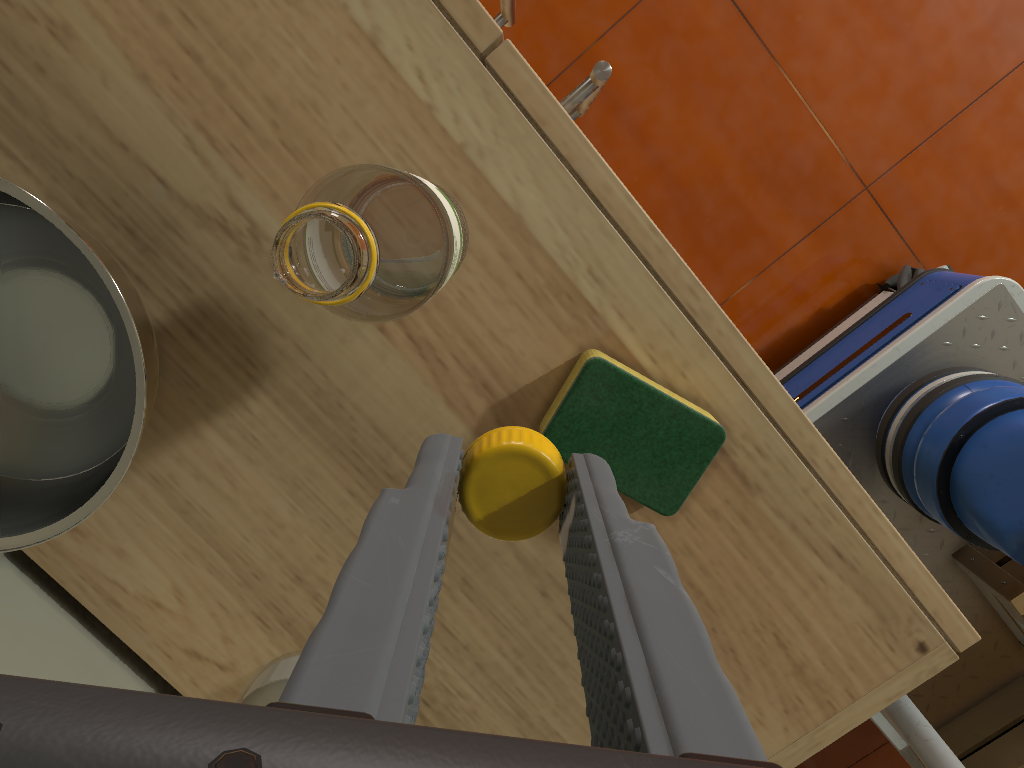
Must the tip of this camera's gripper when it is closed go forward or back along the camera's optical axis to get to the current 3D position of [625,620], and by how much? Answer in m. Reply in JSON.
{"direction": "back", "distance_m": 0.087}

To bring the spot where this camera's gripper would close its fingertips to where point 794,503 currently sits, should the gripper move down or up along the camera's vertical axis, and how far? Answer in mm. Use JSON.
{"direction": "down", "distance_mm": 48}

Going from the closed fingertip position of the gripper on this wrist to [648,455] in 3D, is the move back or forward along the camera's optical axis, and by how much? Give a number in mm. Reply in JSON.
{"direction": "forward", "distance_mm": 204}

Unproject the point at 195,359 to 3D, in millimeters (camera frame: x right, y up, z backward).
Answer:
(-196, 15, -432)

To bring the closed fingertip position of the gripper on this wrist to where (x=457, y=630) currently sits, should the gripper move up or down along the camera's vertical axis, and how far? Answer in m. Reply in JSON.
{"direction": "down", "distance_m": 0.139}

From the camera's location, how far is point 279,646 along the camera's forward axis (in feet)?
1.57

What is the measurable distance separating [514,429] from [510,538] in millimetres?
31

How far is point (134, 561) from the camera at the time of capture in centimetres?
46.5

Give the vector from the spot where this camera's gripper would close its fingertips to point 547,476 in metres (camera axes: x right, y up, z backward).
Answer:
(0.010, 0.003, 0.013)

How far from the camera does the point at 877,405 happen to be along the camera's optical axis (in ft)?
3.23

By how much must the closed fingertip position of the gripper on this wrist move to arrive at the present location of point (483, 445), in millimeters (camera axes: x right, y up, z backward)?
(-8, 12, 11)

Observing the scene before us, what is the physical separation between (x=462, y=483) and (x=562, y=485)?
0.091ft

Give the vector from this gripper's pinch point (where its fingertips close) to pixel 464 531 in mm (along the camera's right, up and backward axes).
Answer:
(-31, -68, -252)

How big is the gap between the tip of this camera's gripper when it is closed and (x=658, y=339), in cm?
24.4

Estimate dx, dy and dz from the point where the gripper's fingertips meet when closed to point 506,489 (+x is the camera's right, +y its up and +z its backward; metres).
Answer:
(-0.001, 0.000, 0.012)

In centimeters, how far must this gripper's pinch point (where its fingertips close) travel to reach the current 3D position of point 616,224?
24.8

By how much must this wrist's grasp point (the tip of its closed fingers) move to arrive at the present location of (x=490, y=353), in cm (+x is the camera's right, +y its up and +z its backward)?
(-1.3, 4.8, -22.3)

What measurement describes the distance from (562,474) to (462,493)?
0.093ft

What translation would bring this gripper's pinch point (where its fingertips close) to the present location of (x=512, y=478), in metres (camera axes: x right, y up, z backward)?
(0.000, 0.003, 0.012)

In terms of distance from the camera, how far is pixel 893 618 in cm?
47.0
